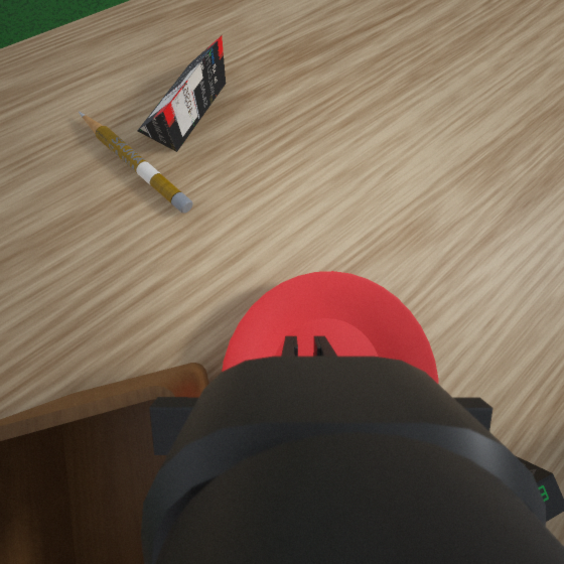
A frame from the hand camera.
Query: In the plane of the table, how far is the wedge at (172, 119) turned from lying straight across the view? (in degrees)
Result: 64
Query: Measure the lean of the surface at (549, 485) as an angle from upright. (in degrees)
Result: 89
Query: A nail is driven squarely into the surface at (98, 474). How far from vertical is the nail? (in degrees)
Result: 0
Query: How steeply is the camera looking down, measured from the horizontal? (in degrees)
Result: 77
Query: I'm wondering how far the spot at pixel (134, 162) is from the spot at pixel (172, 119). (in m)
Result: 0.04
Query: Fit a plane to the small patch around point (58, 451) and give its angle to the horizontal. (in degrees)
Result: 90
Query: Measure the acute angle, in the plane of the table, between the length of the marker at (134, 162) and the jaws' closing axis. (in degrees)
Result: 41
